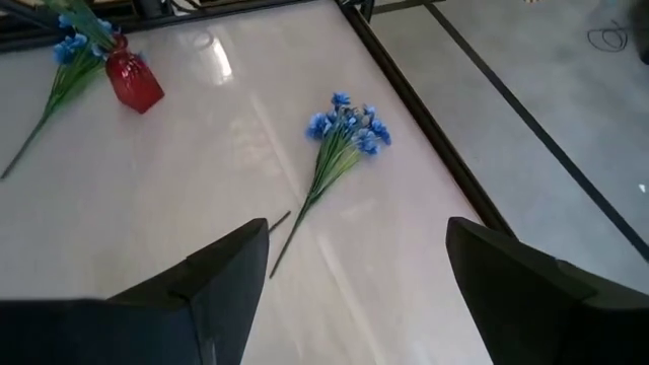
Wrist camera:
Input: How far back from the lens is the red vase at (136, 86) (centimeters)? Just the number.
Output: 48.7
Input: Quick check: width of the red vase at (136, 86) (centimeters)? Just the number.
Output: 5.7
